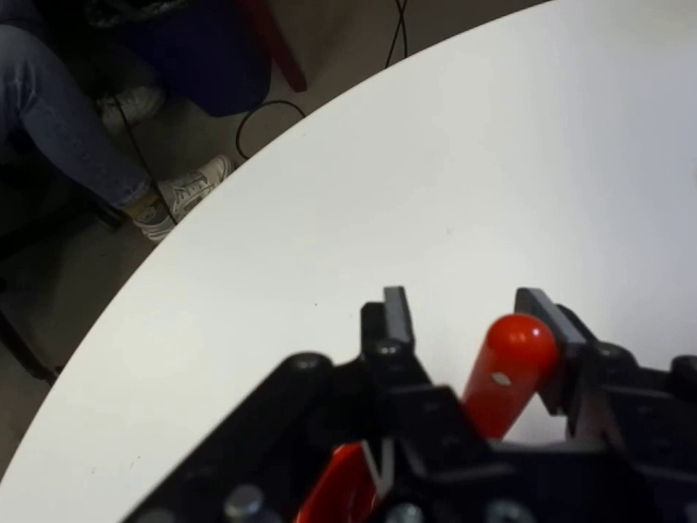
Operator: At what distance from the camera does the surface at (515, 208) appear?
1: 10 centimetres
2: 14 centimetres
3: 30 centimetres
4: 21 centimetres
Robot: 3: 30 centimetres
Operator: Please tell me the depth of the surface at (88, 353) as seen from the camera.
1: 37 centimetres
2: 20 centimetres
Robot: 1: 37 centimetres
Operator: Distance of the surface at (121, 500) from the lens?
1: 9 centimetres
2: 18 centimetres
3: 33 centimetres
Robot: 3: 33 centimetres
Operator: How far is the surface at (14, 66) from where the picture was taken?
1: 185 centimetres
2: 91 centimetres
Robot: 2: 91 centimetres
